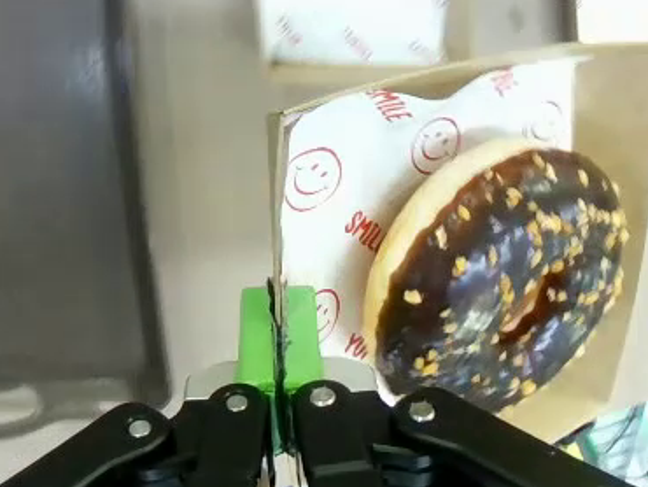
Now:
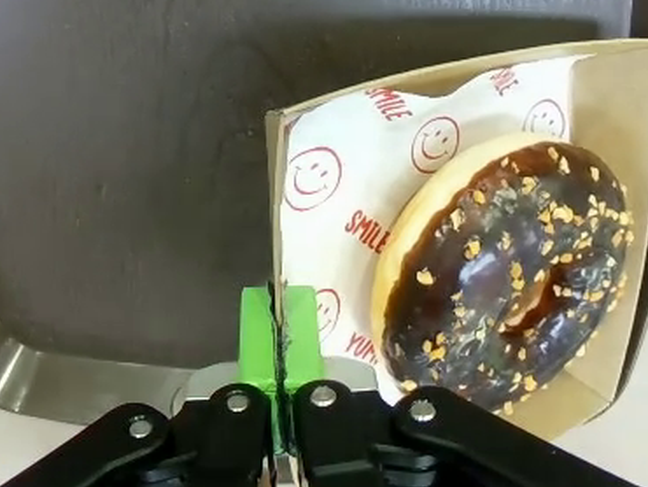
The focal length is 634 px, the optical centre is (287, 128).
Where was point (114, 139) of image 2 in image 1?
out of view
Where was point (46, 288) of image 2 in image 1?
out of view
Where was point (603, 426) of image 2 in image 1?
hidden
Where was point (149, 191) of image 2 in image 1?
out of view
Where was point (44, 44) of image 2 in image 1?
out of view
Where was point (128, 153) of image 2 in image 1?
out of view
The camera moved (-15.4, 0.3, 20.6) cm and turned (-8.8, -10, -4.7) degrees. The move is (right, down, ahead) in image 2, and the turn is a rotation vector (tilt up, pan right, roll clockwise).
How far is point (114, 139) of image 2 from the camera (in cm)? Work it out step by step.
In image 1: out of view, so can't triangulate
Estimated depth ≈ 22.0 cm
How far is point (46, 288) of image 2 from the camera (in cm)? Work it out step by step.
In image 1: out of view, so can't triangulate
Estimated depth ≈ 24.5 cm
